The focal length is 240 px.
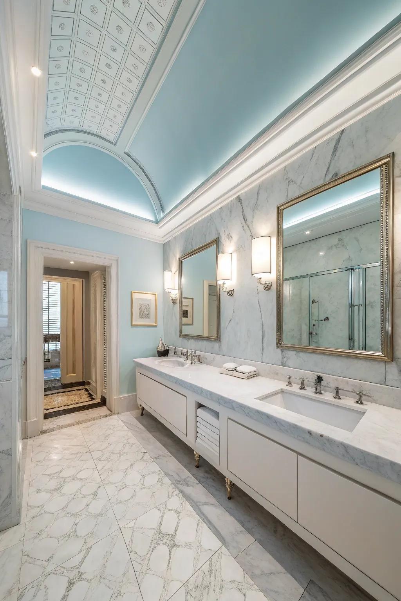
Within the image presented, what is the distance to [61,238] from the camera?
2.87m

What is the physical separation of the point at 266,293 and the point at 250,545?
5.50 feet

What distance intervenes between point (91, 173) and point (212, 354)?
2.58 meters

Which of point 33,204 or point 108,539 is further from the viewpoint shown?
point 33,204

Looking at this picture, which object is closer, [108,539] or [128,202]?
[108,539]

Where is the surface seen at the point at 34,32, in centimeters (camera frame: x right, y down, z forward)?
(-86, -139, 122)

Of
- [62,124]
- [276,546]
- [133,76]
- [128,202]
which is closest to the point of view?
[276,546]

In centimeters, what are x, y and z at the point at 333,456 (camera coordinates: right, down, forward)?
(59, 70, 106)

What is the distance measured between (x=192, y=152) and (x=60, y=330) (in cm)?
428

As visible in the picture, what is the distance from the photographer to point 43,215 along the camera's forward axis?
109 inches

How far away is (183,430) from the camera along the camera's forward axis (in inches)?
84.7

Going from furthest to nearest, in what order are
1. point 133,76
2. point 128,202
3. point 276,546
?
1. point 128,202
2. point 133,76
3. point 276,546

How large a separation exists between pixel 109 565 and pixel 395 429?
1.61 meters

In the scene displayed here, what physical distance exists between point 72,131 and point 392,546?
365cm

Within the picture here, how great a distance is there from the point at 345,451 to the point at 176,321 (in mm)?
2636

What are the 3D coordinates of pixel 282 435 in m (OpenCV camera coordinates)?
(0.44, 0.73, 1.27)

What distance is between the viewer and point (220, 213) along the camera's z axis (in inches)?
104

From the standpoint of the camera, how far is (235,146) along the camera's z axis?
2137mm

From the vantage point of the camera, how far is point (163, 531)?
1438mm

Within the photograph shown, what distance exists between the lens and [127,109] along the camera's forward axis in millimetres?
2127

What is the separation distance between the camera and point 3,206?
1.55 meters

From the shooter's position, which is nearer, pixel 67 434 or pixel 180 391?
pixel 180 391

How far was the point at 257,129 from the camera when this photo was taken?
76.8 inches
